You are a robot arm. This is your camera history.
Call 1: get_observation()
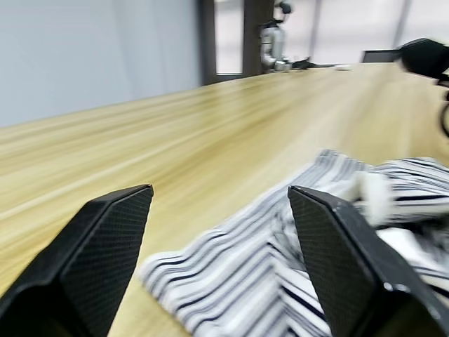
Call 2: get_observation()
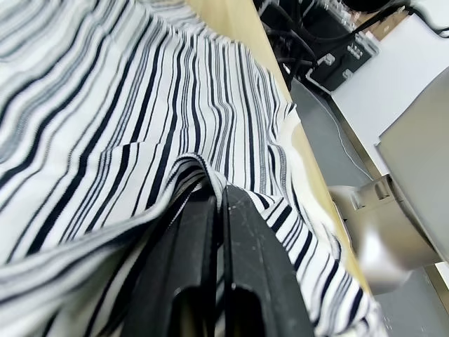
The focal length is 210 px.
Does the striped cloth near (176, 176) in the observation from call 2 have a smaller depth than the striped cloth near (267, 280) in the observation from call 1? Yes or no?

yes

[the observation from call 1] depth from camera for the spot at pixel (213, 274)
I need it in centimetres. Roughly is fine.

approximately 17 cm

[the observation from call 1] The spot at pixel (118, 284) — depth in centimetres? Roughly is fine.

approximately 7 cm

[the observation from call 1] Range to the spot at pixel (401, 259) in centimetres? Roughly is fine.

approximately 5 cm

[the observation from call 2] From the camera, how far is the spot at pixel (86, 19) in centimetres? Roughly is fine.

approximately 16 cm

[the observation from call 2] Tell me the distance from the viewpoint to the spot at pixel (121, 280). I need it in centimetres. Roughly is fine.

approximately 8 cm

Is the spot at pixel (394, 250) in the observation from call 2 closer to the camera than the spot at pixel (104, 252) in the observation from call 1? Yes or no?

no

